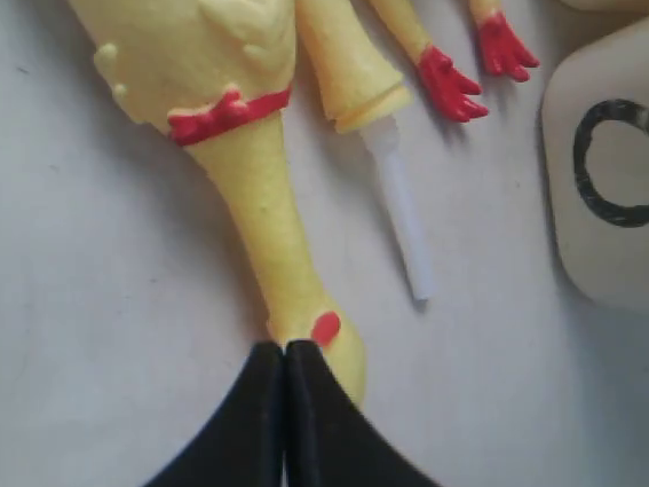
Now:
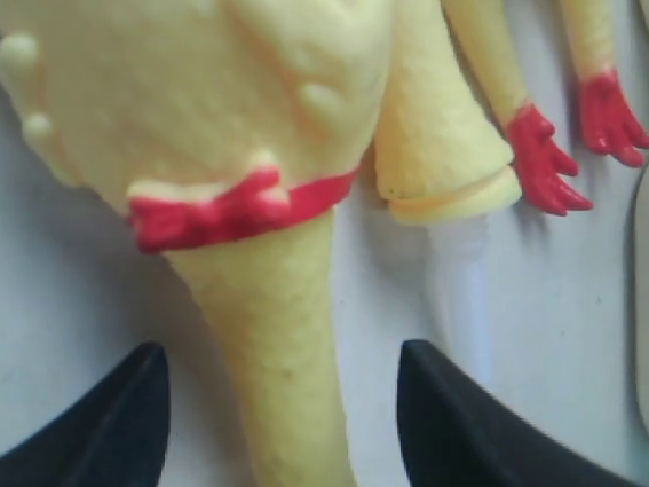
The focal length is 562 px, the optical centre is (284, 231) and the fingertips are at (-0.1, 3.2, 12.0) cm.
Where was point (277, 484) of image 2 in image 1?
[268, 275]
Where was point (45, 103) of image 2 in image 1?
[122, 77]
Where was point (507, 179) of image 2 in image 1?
[399, 91]
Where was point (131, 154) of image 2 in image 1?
[166, 96]
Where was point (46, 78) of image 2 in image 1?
[122, 63]
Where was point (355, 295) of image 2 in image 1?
[321, 189]
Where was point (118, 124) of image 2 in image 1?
[159, 80]
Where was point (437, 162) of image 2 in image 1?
[351, 88]
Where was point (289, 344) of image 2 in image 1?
[262, 192]
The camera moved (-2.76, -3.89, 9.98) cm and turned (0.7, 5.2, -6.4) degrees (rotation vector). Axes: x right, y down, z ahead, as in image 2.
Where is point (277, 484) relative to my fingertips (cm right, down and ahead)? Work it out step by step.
Match in image 1: (268, 275)
Lens distortion: small
Corrected for the turn = (268, 275) rotated by (-0.7, -5.2, 6.4) degrees = (211, 277)
Disparity in y = 277 - 484 = -207 px
Pixels from centre = 277 - 231 = 46 px
Depth = (focal length * move down - pixels from centre * move ahead) / disparity = (562 * (-3.89) - 46 * 9.98) / (-207) = (-2186.18 - 459.08) / (-207) = -2645.26 / (-207) = 12.8 cm
Right of the camera = (x - centre x) * depth / focal length = (277 - 284) * 12.8 / 562 = -0.2 cm
Down from the camera = (y - centre y) * depth / focal length = (484 - 231) * 12.8 / 562 = 5.8 cm
From the fingertips = (right, down, depth) - fingertips = (-0.2, 5.8, 12.8) - (-0.1, 3.2, 12.0) = (-0.1, 2.6, 0.8) cm
Is that point where the fingertips would close? no
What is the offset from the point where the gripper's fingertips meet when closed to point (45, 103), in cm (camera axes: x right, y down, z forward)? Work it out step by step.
Match in image 1: (122, 77)
Lens distortion: small
Corrected for the turn = (122, 77) rotated by (-0.7, -5.2, 6.4) degrees = (84, 60)
Disparity in y = 60 - 103 = -43 px
Pixels from centre = 60 - 231 = -171 px
Depth = (focal length * move down - pixels from centre * move ahead) / disparity = (562 * (-3.89) - (-171) * 9.98) / (-43) = (-2186.18 - (-1706.58)) / (-43) = -479.6 / (-43) = 11.2 cm
Right of the camera = (x - centre x) * depth / focal length = (45 - 284) * 11.2 / 562 = -4.8 cm
Down from the camera = (y - centre y) * depth / focal length = (103 - 231) * 11.2 / 562 = -2.6 cm
From the fingertips = (right, down, depth) - fingertips = (-4.8, -2.6, 11.2) - (-0.1, 3.2, 12.0) = (-4.7, -5.8, -0.8) cm
Is that point where the fingertips would close? no
